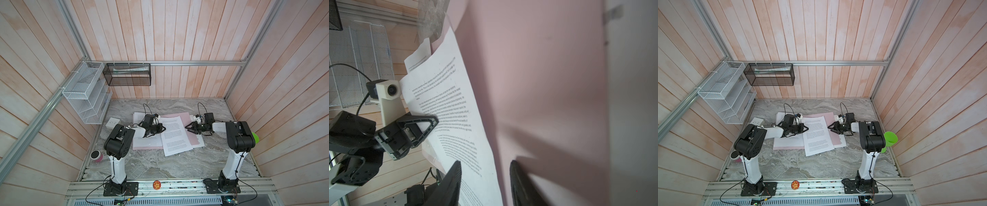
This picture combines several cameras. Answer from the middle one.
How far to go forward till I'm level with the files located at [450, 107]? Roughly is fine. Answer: 9 cm.
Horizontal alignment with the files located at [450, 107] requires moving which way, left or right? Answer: Left.
